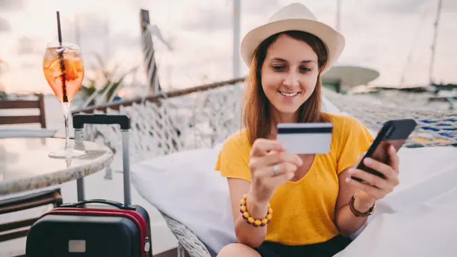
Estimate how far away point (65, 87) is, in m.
0.882
